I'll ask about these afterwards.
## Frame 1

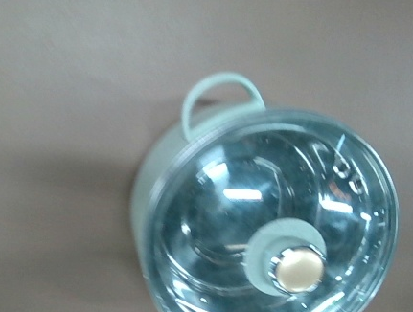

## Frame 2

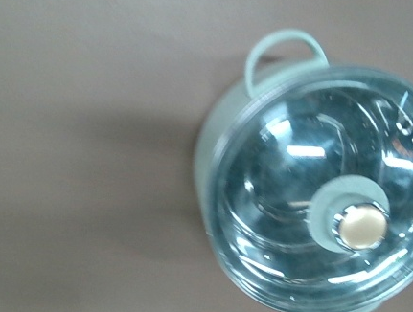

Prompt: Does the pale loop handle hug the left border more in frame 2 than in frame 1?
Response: no

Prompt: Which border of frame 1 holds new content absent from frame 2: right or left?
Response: right

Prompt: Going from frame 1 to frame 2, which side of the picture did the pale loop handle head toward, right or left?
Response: right

